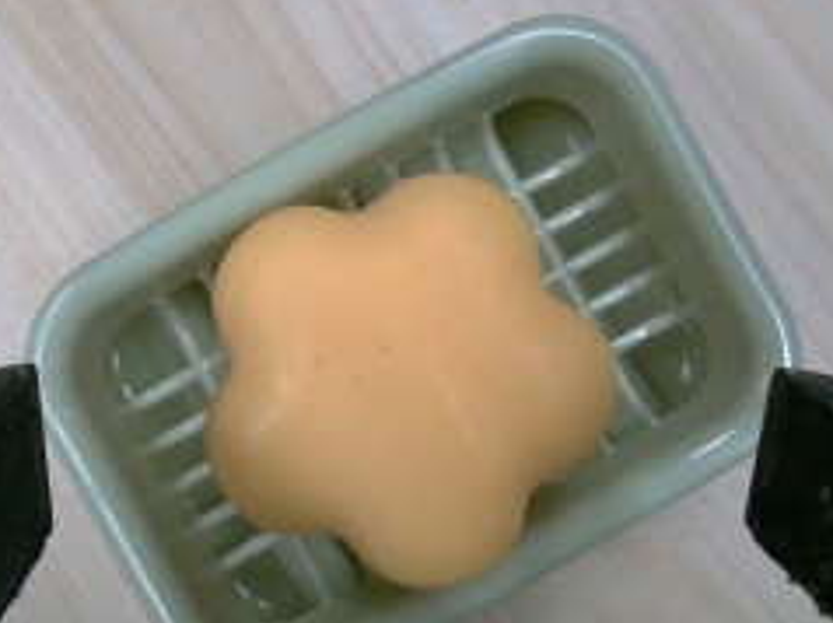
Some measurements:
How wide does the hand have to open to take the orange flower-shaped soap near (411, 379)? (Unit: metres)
0.059 m wide.
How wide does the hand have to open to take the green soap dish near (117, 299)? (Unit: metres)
0.085 m wide.
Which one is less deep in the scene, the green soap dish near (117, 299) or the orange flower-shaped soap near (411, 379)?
The orange flower-shaped soap is the nearer one.
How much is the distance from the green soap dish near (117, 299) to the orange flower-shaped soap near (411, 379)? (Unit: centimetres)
About 5.6 cm, straight-line.
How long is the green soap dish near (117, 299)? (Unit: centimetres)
It's 12.1 cm long.
